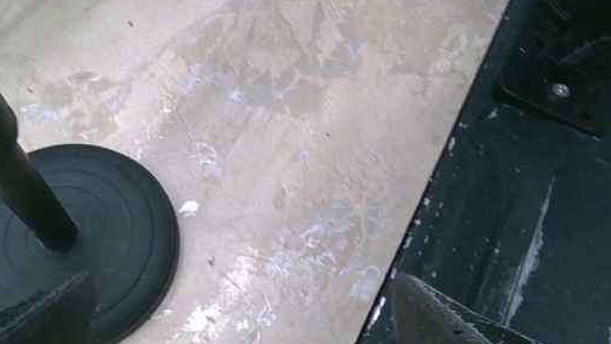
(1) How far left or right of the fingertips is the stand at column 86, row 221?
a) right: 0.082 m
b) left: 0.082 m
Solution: b) left: 0.082 m
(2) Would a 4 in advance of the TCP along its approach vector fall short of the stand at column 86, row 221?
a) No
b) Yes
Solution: a) No
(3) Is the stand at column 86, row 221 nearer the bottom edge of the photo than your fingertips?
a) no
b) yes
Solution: a) no
